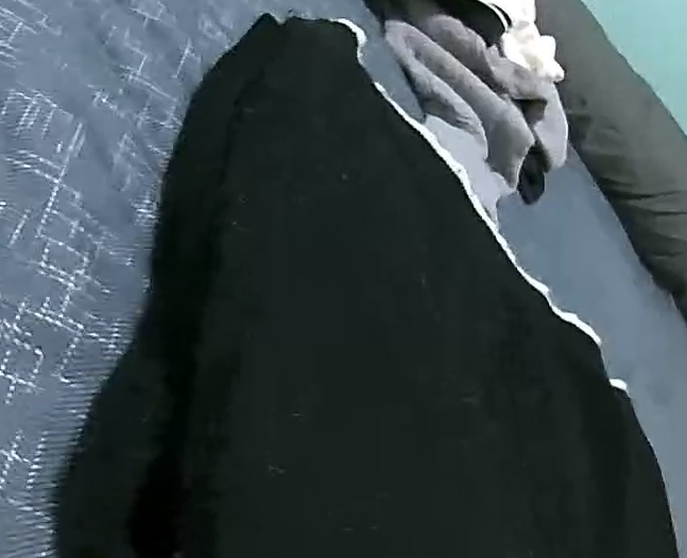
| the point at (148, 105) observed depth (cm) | 19.5 |
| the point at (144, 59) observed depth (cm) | 20.5 |
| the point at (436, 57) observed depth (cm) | 50.2 |
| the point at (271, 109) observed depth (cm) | 21.2 |
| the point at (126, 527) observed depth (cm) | 12.1 |
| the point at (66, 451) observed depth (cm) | 12.1 |
